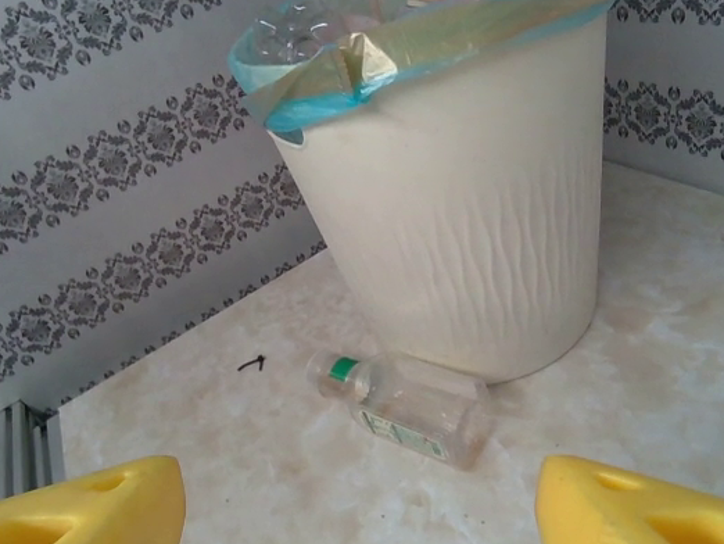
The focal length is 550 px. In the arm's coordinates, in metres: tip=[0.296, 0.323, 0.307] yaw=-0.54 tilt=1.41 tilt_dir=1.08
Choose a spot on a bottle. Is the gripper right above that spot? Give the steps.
Bottle: pixel (427, 408)
Going straight down, the gripper lands: below the picture
Error right in the picture: about -0.020 m
Error up in the picture: about 0.216 m
Picture right, in the arm's axes = (cos(yaw), sin(yaw)) = (cos(-0.54), sin(-0.54)) = (0.858, -0.514)
Picture up, in the arm's axes = (-sin(yaw), cos(yaw)) = (0.514, 0.858)
Move = error right * picture right + error up * picture up = -0.020 * (0.858, -0.514) + 0.216 * (0.514, 0.858) = (0.094, 0.196) m
Goal = tip + move = (0.296, 0.323) + (0.094, 0.196) = (0.390, 0.519) m
Distance to move = sqrt(0.094^2 + 0.196^2) = 0.217 m
Lined up (within 0.02 m)? 0.217 >= 0.02, so no
